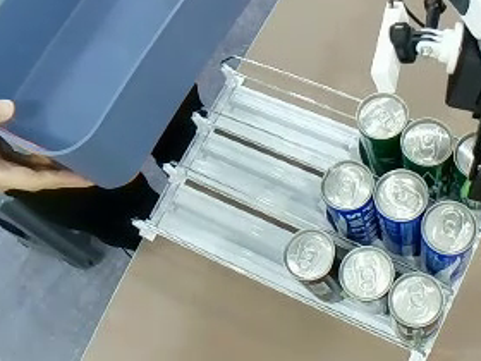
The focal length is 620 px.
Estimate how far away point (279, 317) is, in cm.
70.6
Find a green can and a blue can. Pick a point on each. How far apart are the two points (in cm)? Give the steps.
Green can: pixel (426, 138), depth: about 58.5 cm
Blue can: pixel (349, 181), depth: about 58.7 cm
Gap in the image plane: about 8.6 cm
Depth gap = 58.7 - 58.5 = 0.2 cm
Total distance = sqrt(gap in the image plane^2 + depth gap^2) = sqrt(8.6^2 + 0.2^2) = 8.6 cm
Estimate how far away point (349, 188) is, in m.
0.58
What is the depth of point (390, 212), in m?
0.57
